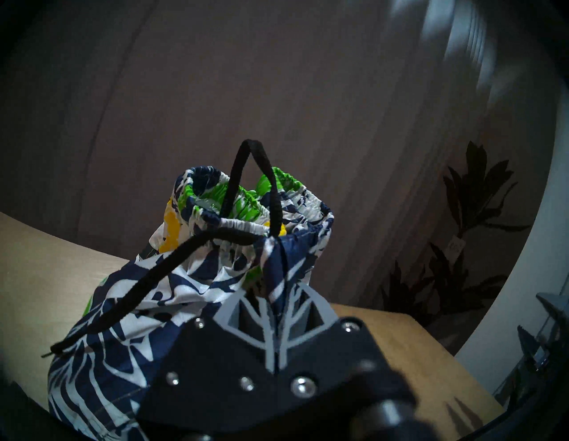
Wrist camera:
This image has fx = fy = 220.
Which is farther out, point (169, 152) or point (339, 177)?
Point (339, 177) is further away.
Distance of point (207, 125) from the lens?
Close to 76 cm.
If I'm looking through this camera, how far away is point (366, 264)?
That's 117 cm.
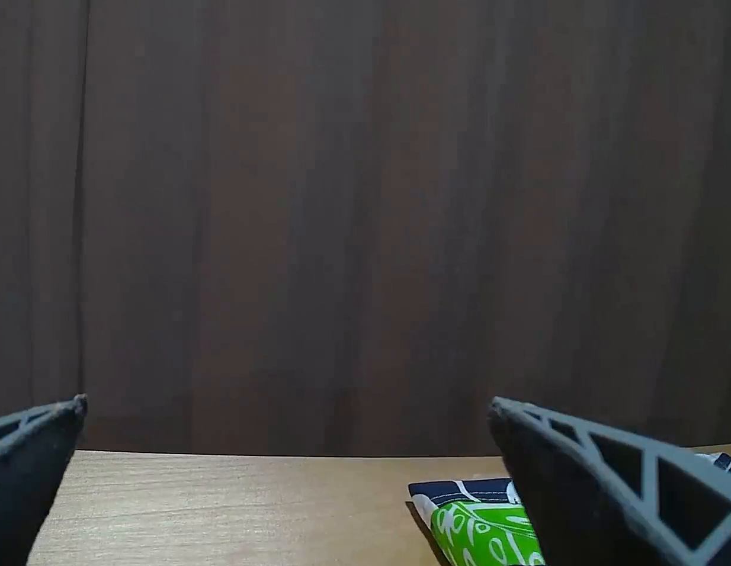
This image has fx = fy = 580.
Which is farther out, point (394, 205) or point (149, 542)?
Point (394, 205) is further away.
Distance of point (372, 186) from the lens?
Close to 89 cm.
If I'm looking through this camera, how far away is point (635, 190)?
That's 98 cm.
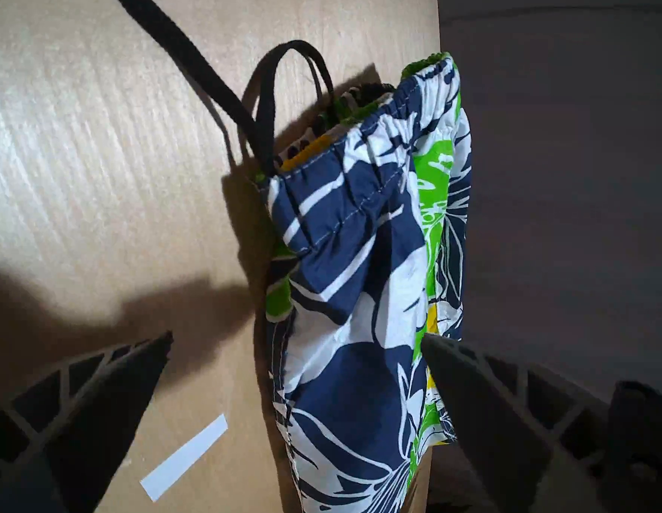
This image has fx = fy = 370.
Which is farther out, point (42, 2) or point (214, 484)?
Point (214, 484) is further away.
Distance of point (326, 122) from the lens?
Close to 19 cm.
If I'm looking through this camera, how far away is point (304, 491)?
That's 19 cm.
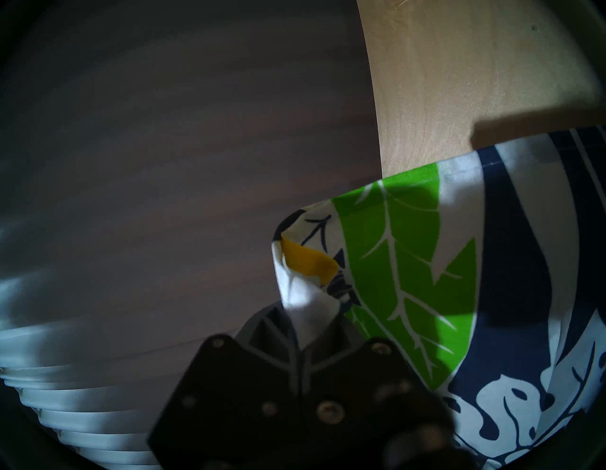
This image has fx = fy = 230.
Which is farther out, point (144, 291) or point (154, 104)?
Point (144, 291) is further away.
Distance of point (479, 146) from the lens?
Close to 15 cm.
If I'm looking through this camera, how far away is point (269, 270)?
That's 86 cm.
